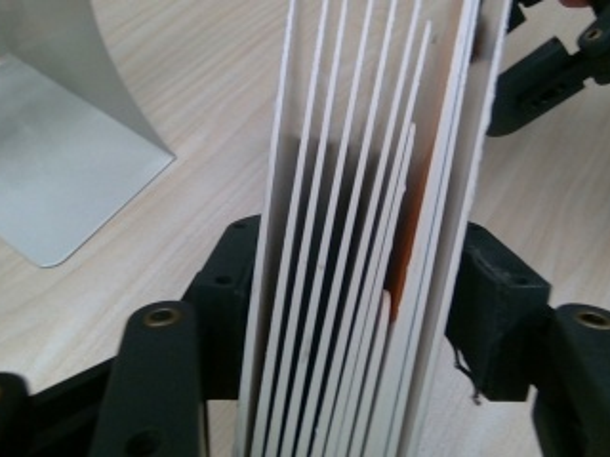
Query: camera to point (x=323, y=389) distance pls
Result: About 3.1 in from the camera.
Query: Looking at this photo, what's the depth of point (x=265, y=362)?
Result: About 3.1 in.
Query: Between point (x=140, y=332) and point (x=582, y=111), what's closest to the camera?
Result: Point (x=140, y=332), by the look of it.
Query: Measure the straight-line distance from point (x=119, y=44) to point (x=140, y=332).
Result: The distance is about 10.4 in.
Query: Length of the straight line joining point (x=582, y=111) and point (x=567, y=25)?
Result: It comes to 3.6 in.
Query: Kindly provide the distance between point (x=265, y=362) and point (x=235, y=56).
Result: Estimated: 9.5 in.
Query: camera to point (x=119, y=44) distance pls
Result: About 10.7 in.
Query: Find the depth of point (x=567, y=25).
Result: The camera is 12.1 in from point (x=567, y=25).
